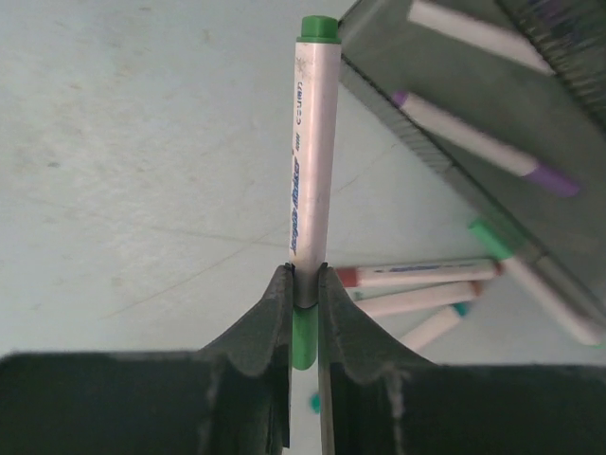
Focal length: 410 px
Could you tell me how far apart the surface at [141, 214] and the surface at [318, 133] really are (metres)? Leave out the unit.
0.179
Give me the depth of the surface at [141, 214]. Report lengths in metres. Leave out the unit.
0.262
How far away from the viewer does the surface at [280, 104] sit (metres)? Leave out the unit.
0.247
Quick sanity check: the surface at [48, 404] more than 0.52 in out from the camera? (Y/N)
Y
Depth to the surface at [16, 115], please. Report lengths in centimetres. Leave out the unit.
25.1
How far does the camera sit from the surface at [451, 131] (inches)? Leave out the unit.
9.4
